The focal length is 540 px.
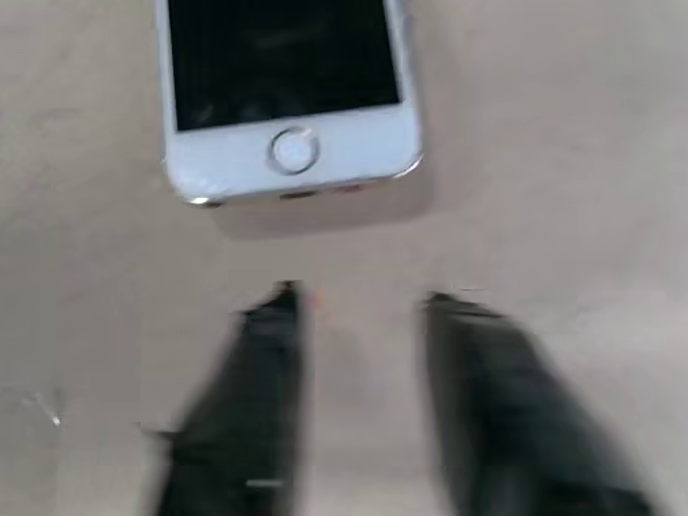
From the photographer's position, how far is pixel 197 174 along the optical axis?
11.0 cm

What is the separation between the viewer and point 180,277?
0.13m

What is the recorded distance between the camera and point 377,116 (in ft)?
0.37

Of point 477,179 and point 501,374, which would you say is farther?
point 477,179

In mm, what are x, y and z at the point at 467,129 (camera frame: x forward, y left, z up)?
(132, -29, 31)

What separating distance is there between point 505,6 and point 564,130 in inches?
1.32

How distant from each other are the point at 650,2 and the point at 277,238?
0.351 feet

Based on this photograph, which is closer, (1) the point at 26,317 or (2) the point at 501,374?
(2) the point at 501,374

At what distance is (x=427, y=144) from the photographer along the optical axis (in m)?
0.13

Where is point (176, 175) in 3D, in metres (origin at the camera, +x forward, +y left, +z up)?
(0.109, 0.035, 0.017)

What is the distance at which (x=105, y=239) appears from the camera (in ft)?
0.41

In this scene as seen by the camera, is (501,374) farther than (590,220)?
No

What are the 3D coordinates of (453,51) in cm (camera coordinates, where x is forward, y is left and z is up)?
(13.3, -2.6, 5.0)

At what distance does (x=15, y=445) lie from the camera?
122 millimetres

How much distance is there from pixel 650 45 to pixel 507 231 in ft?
0.19

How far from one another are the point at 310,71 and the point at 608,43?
75 mm

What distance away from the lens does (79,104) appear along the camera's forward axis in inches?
5.06

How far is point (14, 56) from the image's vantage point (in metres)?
0.13

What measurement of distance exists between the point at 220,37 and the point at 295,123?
25 mm

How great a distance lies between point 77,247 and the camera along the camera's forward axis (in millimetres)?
126
